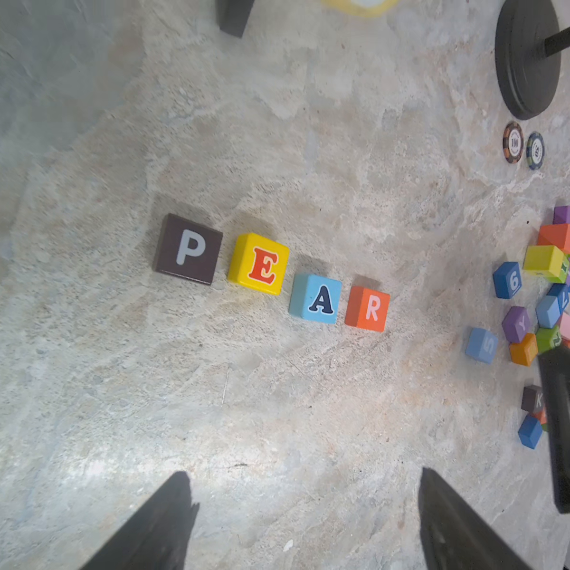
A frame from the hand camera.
[INFO] depth of the cube at (506,276): 35.1 centimeters
[INFO] the cube at (506,276) lateral offset from jaws: right by 21.9 centimeters
